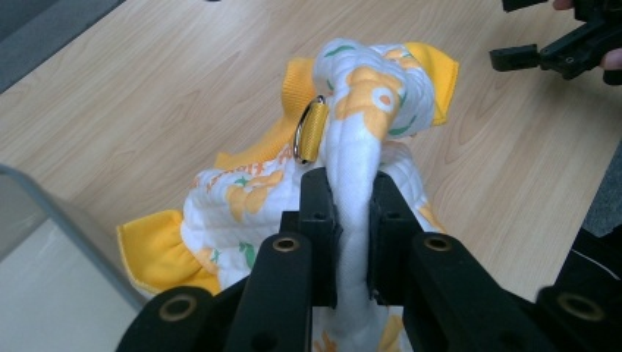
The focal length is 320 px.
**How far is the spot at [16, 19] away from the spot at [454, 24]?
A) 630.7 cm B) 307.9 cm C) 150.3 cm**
C) 150.3 cm

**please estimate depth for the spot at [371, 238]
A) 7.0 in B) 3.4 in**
B) 3.4 in

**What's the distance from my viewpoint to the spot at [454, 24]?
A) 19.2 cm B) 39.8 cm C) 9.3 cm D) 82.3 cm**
B) 39.8 cm

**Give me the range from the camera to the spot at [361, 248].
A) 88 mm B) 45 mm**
A) 88 mm

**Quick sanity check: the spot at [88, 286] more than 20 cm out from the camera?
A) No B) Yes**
B) Yes

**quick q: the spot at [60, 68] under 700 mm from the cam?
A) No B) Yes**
B) Yes

